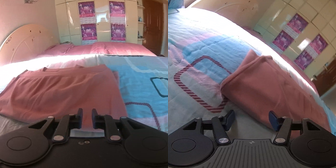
**Question:** So which is further, the pink bedspread at column 102, row 50 or pixel column 146, row 118?
**Answer:** The pink bedspread at column 102, row 50

**Question:** does the brown door at column 152, row 25 sit closer to the lens than pixel column 116, row 51 does
Write 1 for yes and 0 for no.
**Answer:** 0

**Question:** Please tell me the depth of the quilt at column 154, row 82 as seen from the camera. (Unit: cm)
**Answer:** 29 centimeters

**Question:** Distance of pixel column 160, row 97 from camera < 10 centimeters? Write 1 for yes and 0 for no.
**Answer:** 0

**Question:** what is distance between the brown door at column 152, row 25 and the pink bedspread at column 102, row 50
(Unit: cm)
**Answer:** 221 centimeters

